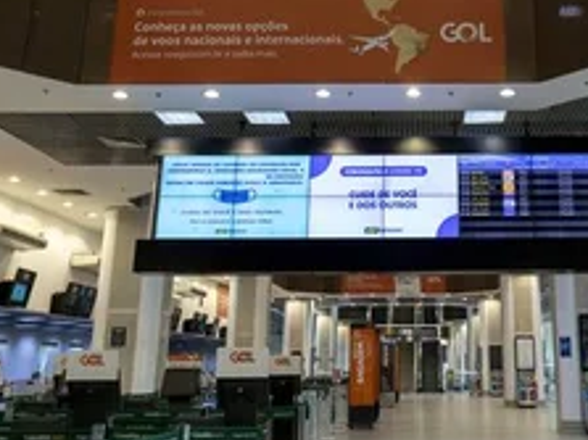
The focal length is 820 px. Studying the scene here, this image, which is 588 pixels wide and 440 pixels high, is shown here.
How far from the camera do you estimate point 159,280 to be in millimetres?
16413

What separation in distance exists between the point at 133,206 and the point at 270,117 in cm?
756

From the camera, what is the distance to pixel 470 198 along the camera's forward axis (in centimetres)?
855

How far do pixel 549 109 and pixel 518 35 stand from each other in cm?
133

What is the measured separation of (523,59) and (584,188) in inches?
60.7

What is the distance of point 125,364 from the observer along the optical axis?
16463 millimetres

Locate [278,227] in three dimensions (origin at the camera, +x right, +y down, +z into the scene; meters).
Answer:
(-0.13, 0.05, 8.94)

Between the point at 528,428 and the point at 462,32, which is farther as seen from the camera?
the point at 528,428

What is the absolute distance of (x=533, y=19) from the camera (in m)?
8.14

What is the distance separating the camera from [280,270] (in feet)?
28.8

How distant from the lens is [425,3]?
832cm

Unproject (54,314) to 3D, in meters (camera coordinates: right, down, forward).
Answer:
(-4.83, 1.84, 18.49)

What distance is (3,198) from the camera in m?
16.2

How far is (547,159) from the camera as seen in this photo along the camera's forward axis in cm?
850

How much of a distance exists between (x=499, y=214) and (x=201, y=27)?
12.1 feet

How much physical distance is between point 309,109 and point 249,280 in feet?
52.9

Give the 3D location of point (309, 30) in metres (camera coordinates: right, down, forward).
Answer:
(0.17, -1.98, 8.45)

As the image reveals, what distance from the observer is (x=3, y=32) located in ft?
27.9

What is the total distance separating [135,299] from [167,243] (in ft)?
26.5
